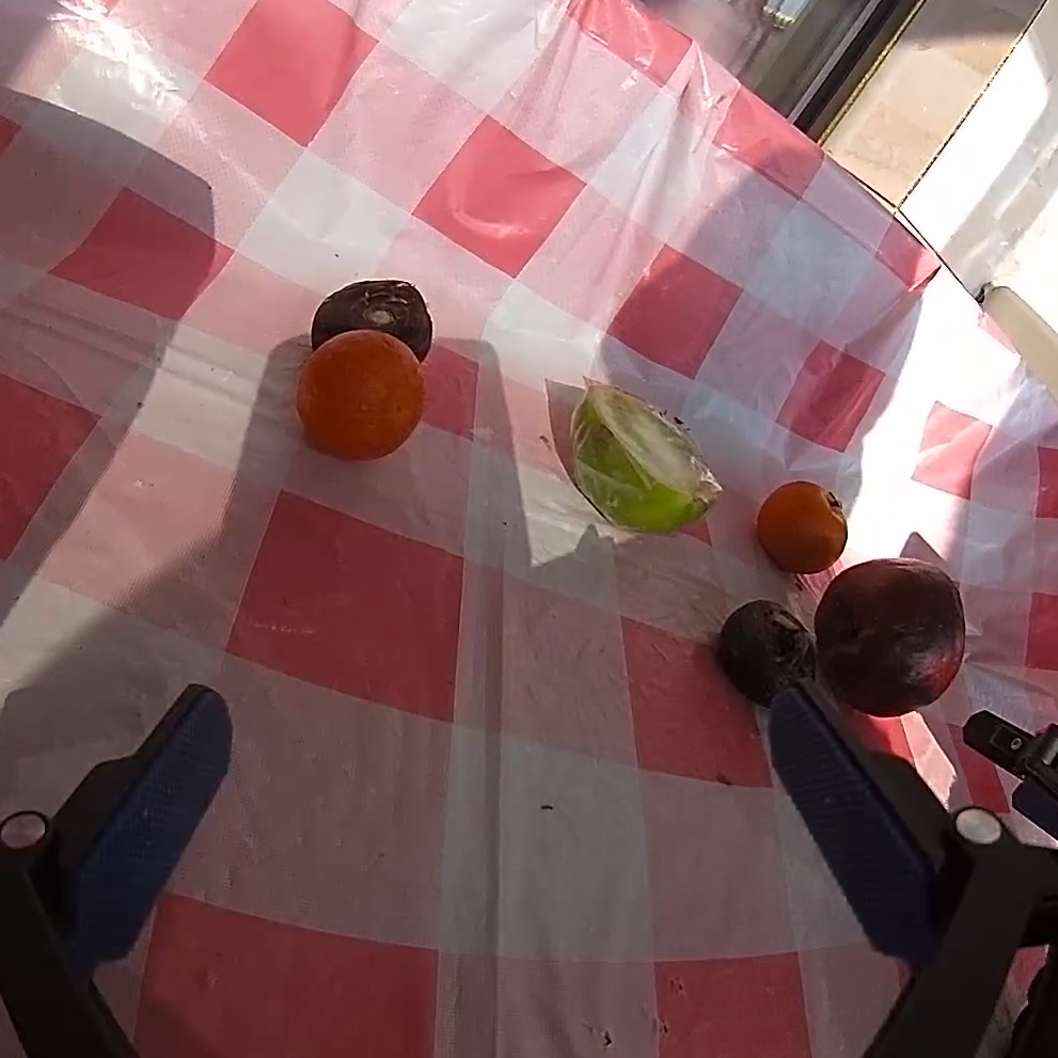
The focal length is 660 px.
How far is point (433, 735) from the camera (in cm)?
14.9
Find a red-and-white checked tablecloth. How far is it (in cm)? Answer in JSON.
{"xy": [346, 606], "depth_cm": 16.2}
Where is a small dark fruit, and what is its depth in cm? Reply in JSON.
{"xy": [768, 651], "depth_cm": 20.8}
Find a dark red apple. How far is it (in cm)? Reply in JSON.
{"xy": [890, 635], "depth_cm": 21.5}
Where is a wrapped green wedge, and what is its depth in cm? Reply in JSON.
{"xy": [640, 473], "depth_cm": 21.4}
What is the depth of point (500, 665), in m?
0.174
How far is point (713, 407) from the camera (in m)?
0.338
